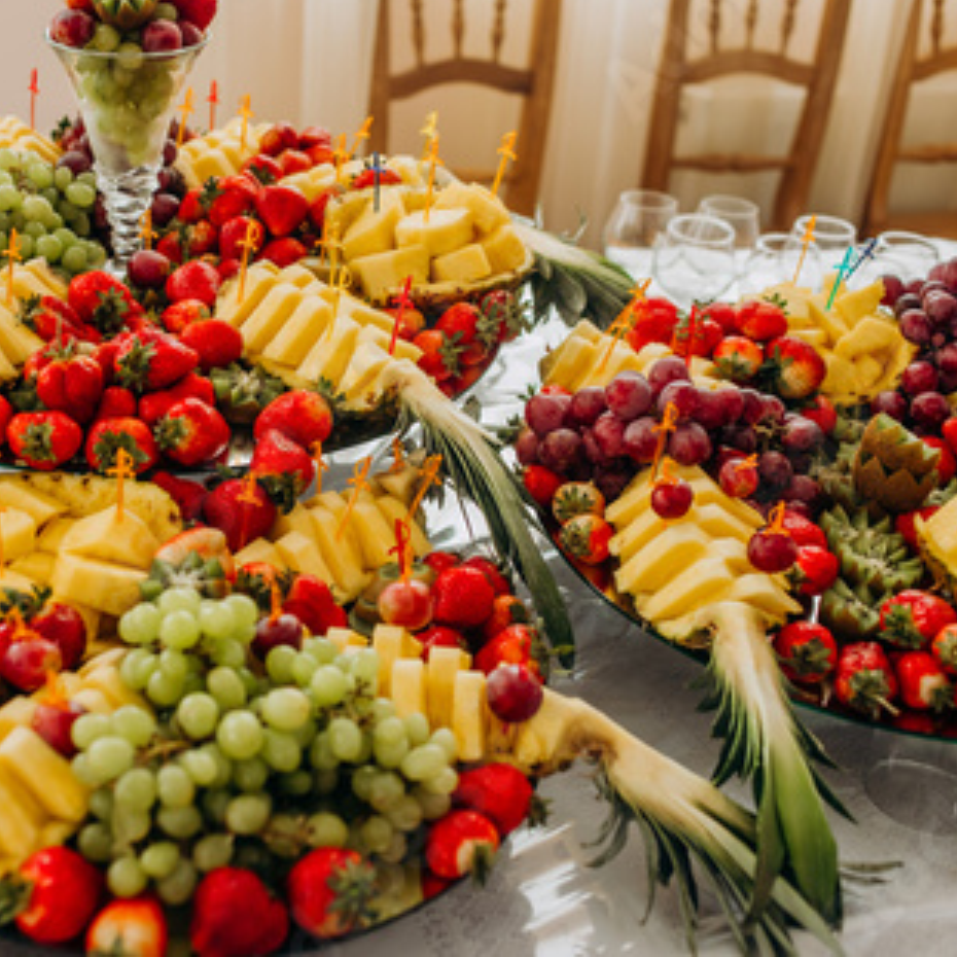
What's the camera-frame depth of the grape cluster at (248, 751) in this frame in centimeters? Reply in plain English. Somewhere near 72.6 cm.
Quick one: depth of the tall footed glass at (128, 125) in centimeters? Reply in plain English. Roughly 117.0 cm from the viewpoint.
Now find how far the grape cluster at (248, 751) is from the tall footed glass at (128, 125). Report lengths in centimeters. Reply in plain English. I get 58.4 cm.
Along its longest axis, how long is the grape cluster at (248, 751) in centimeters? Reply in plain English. 17.2 cm or so.
